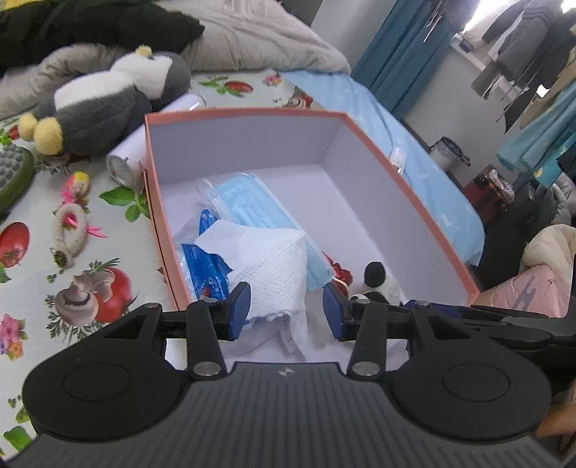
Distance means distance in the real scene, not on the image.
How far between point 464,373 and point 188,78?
0.518m

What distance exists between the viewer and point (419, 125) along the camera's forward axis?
206.8 cm

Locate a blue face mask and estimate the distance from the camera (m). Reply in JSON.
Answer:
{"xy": [252, 205], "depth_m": 0.326}

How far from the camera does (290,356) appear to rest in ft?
0.896

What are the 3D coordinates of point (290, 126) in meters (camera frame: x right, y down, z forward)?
(0.005, -0.147, 0.379)

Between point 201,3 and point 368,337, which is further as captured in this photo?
point 201,3

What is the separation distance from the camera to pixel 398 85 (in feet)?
6.307

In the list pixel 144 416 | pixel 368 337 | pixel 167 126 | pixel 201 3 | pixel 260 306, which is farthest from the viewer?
pixel 201 3

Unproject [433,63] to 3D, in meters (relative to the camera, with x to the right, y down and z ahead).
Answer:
(1.181, -1.314, 1.646)

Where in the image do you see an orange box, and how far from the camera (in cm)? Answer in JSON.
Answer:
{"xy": [384, 198], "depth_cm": 38.1}

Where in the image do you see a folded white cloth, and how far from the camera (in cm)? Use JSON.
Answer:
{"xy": [266, 266], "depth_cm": 26.1}

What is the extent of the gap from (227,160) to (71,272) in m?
0.262

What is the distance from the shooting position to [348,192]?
1.452 feet

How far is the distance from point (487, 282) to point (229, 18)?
1.770 metres

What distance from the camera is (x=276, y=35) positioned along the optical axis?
0.695 m

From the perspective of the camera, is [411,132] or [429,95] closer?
[429,95]

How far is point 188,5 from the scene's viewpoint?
24.19 inches

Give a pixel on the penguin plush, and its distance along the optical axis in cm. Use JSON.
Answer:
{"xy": [108, 104], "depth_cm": 27.7}

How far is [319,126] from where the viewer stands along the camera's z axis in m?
0.403

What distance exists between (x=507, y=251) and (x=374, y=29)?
1.995 m

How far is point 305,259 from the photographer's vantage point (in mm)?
302
